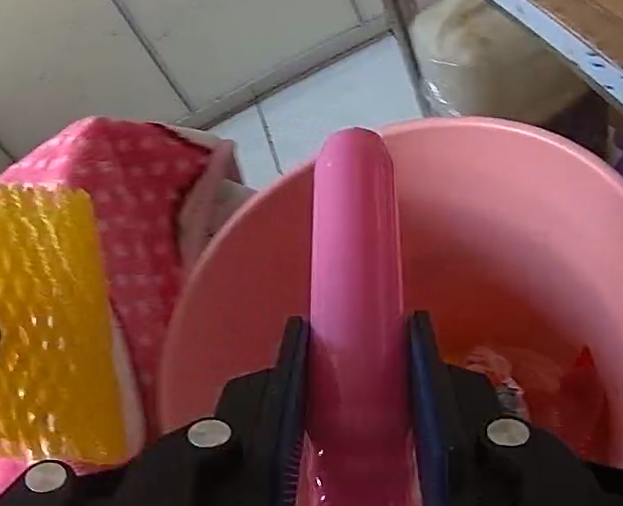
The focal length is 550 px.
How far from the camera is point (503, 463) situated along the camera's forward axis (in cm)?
7.5

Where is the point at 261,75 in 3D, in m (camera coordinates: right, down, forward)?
(-0.107, -0.361, 1.073)

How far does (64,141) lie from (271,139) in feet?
2.476

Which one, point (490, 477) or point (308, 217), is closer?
point (490, 477)

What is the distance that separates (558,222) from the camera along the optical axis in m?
0.253

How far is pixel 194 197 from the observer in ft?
1.164

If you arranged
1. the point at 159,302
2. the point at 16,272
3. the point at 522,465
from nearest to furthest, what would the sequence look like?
the point at 522,465 → the point at 16,272 → the point at 159,302

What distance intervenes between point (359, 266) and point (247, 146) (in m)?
0.984

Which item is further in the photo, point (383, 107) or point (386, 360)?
point (383, 107)

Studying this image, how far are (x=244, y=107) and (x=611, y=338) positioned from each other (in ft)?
3.211

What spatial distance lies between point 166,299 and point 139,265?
0.081 feet

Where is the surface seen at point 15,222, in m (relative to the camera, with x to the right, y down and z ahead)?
(-0.079, -0.006, 0.130)

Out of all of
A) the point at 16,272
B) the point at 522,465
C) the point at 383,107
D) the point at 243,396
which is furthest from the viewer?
the point at 383,107

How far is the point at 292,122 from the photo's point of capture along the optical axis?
1053mm

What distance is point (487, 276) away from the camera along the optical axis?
0.331 metres

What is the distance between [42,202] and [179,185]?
8.68 inches

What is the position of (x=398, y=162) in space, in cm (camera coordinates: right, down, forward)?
(4.5, -4.7, 27.6)

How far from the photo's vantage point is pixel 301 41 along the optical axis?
1037 mm

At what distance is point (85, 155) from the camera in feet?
0.987

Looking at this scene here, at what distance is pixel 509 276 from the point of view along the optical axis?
12.66 inches

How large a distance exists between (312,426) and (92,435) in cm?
6.6

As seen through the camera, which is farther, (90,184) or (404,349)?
(90,184)

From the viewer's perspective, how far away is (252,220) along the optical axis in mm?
278
